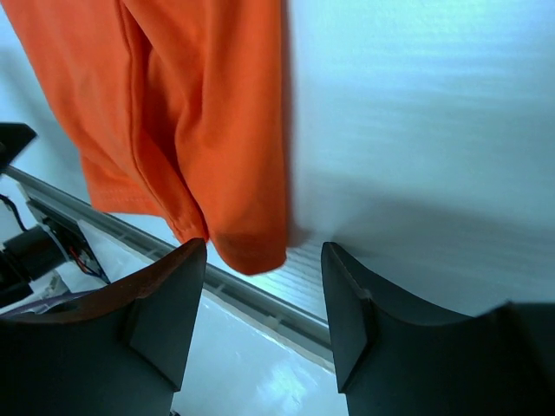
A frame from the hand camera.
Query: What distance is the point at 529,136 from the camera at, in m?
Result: 0.082 meters, roughly.
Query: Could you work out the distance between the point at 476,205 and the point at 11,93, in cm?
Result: They're about 39.7 centimeters apart.
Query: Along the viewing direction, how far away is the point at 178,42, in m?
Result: I'd estimate 0.133 meters.
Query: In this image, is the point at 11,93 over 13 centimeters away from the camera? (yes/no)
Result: yes
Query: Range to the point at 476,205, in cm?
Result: Somewhere near 9.9 centimeters.
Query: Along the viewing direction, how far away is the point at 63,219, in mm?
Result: About 431 millimeters from the camera.
